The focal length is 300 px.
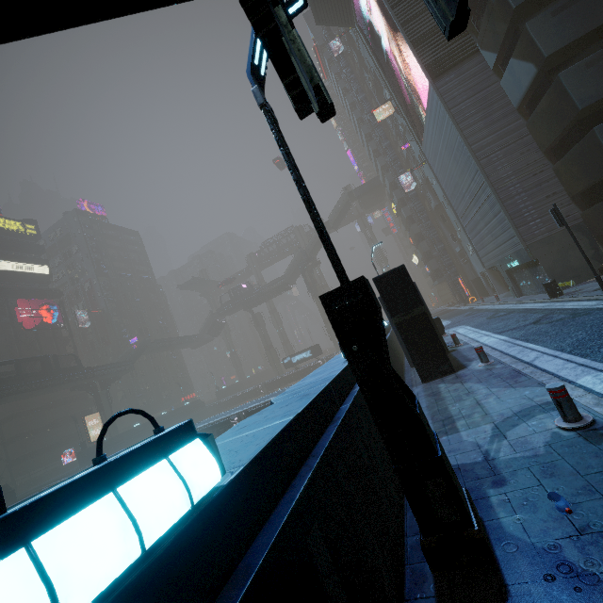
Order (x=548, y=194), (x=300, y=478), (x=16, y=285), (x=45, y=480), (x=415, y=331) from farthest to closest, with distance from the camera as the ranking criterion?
(x=16, y=285) → (x=45, y=480) → (x=548, y=194) → (x=415, y=331) → (x=300, y=478)

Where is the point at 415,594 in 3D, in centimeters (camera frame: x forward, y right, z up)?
(288, 108, -280)

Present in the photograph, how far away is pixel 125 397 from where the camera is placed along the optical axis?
5972cm

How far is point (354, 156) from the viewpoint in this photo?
79.5 metres

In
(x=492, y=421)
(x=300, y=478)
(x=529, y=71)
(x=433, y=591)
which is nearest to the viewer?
(x=300, y=478)

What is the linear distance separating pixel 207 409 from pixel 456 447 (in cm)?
6295

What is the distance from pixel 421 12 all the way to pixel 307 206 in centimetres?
2481

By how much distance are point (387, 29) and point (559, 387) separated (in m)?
40.1

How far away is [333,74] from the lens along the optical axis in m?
50.6

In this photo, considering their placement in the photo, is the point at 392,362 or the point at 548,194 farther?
the point at 548,194

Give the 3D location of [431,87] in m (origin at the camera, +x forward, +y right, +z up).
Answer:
(19.70, 8.47, 14.01)

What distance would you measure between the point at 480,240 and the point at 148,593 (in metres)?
27.9

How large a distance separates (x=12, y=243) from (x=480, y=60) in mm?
69466

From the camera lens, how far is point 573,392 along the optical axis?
210 inches

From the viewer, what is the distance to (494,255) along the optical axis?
22.8 meters

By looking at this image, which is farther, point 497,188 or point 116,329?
point 116,329

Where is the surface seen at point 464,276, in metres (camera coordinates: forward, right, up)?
(41.72, 22.49, 3.45)

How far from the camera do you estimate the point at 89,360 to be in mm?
60812

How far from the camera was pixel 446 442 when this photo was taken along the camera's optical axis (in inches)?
218

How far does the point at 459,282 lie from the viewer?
123 ft

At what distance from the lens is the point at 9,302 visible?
4894 cm

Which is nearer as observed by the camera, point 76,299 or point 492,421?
point 492,421

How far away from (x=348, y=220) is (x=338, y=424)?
3138 inches
